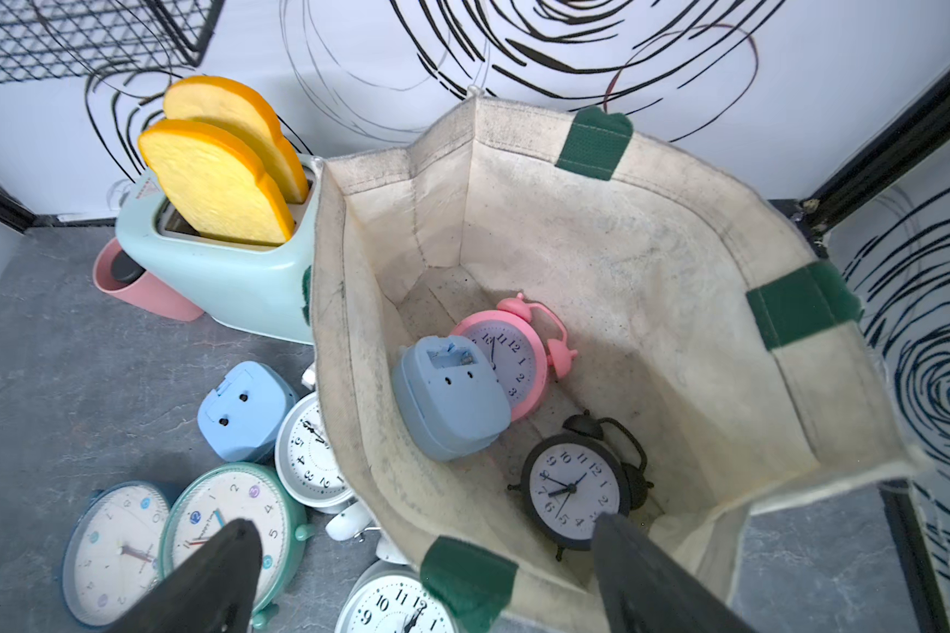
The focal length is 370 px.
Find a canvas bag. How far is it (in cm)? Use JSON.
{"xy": [543, 203], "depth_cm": 29.1}
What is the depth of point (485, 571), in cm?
15.3
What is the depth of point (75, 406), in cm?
47.2
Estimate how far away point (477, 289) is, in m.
0.44
